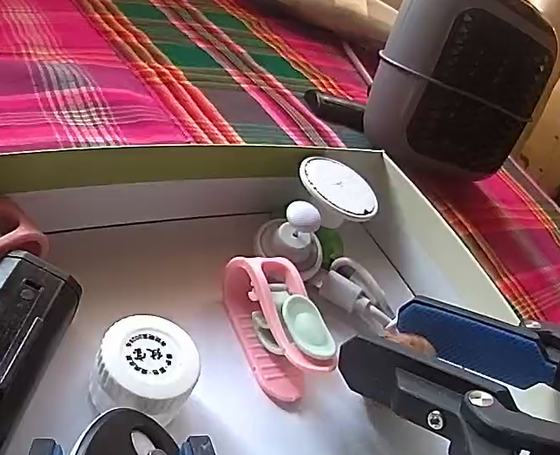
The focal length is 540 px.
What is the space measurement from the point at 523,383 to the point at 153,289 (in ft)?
0.44

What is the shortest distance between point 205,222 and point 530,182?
37.9 centimetres

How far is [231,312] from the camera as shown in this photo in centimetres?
17.7

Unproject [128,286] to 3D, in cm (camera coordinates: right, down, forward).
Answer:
(-4.9, 1.9, 17.0)

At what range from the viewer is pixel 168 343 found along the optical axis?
13.7cm

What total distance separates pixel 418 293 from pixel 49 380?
16.3cm

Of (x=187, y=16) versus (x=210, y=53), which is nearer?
(x=210, y=53)

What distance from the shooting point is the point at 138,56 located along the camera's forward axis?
0.31m

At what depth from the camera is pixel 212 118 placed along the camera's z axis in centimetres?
28.3

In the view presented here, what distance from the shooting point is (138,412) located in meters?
0.11

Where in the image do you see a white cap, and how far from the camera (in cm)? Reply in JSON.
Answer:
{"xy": [146, 357], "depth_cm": 13.0}

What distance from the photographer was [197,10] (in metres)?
0.43

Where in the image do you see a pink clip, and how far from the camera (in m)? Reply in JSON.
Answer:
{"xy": [274, 329], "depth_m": 0.159}

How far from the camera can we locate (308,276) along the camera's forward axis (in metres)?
0.20

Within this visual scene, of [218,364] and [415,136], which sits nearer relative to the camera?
[218,364]

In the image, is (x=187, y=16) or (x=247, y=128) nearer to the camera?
(x=247, y=128)

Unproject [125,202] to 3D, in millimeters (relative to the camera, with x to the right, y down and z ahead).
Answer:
(-53, -9, 180)

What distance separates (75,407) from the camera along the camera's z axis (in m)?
0.13

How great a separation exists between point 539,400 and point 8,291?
19.1 cm
